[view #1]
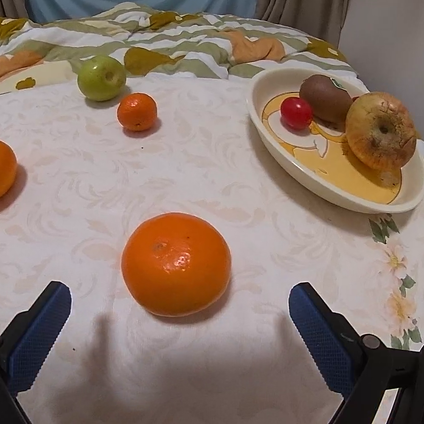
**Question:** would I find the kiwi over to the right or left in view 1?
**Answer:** right

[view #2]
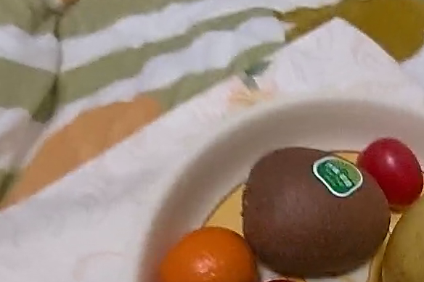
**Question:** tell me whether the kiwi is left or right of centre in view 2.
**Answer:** right

